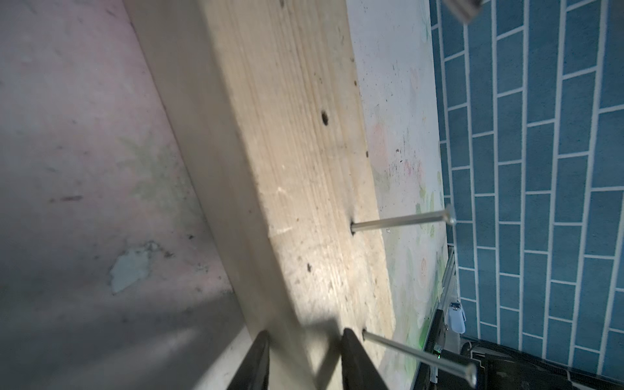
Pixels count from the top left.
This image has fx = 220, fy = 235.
how far r the fingers from the wooden block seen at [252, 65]
In centimeters, please. Roughly is fine.
10 centimetres

